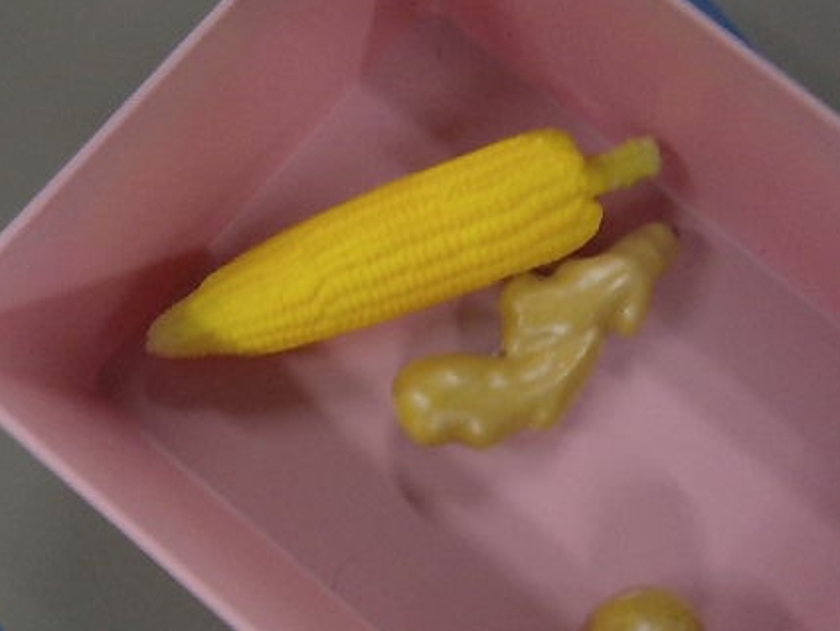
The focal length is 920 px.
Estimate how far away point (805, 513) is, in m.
0.372
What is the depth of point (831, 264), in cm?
35.3
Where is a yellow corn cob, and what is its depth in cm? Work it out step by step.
Location: (506, 208)
Edges: (146, 342), (657, 152)
Size in pixels = sqrt((657 - 146)**2 + (342 - 152)**2) = 545 px
Physical size ~ 21.0 cm
Distance from the camera = focal length * physical size / size in pixels = 920 * 21.0 / 545 = 35.4 cm
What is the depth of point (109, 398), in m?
0.377
